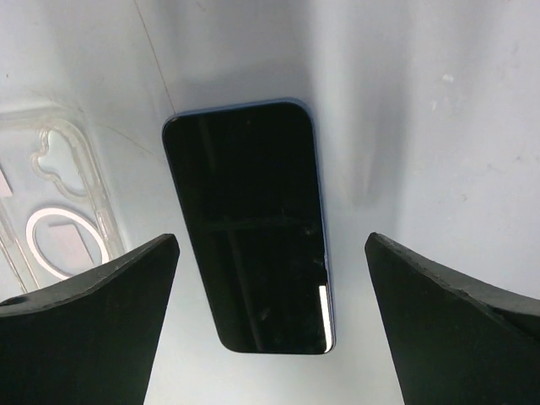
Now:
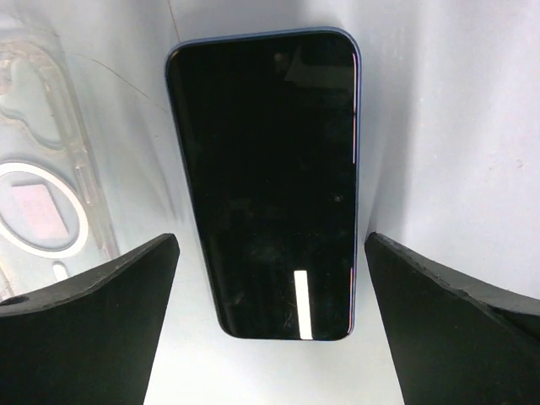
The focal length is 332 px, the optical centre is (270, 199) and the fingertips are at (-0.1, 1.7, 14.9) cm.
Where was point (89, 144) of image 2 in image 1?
[107, 192]
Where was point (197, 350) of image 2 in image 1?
[203, 363]
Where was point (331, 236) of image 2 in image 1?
[306, 264]
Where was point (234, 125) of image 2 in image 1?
[219, 175]
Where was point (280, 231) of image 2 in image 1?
[264, 260]
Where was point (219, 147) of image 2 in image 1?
[208, 192]
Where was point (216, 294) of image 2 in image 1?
[215, 313]
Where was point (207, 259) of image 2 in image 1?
[206, 283]
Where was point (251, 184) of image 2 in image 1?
[236, 221]
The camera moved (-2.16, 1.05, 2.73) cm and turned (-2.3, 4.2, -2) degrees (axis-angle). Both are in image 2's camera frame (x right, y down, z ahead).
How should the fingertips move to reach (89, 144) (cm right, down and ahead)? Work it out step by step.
Match in image 1: (107, 192)
Lens distortion: small
Corrected for the turn = (107, 192) rotated by (2.3, -4.2, 2) degrees = (76, 172)
Parallax in y = 172 − 144 = 28 px
Pixels from centre = 172 − 199 = -27 px
Depth = (focal length × move down − pixels from centre × move ahead) ÷ parallax = (332 × 1.05 − (-27) × 2.73) ÷ 28 = (348.6 − (-73.71)) ÷ 28 = 422.31 ÷ 28 = 15.1 cm
Right of the camera = (x − centre x) × depth ÷ focal length = (89 − 270) × 15.1 ÷ 332 = -8.2 cm
Down from the camera = (y − centre y) × depth ÷ focal length = (144 − 199) × 15.1 ÷ 332 = -2.5 cm
Offset = (right, down, depth) − fingertips = (-8.2, -2.5, 15.1) − (-0.1, 1.7, 14.9) = (-8.1, -4.2, 0.2) cm
Between the fingers? no
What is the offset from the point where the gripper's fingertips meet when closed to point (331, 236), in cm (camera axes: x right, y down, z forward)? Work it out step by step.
Match in image 1: (306, 264)
Lens distortion: small
Corrected for the turn = (306, 264) rotated by (2.3, -4.2, 2) degrees = (279, 251)
Parallax in x = 279 − 331 = -52 px
Pixels from centre = 279 − 270 = 9 px
Depth = (focal length × move right − pixels from centre × move ahead) ÷ parallax = (332 × (-2.16) − 9 × 2.73) ÷ (-52) = (-717.12 − 24.57) ÷ (-52) = -741.69 ÷ (-52) = 14.3 cm
Right of the camera = (x − centre x) × depth ÷ focal length = (331 − 270) × 14.3 ÷ 332 = 2.6 cm
Down from the camera = (y − centre y) × depth ÷ focal length = (236 − 199) × 14.3 ÷ 332 = 1.6 cm
Offset = (right, down, depth) − fingertips = (2.6, 1.6, 14.3) − (-0.1, 1.7, 14.9) = (2.7, -0.1, -0.6) cm
Between the fingers? maybe
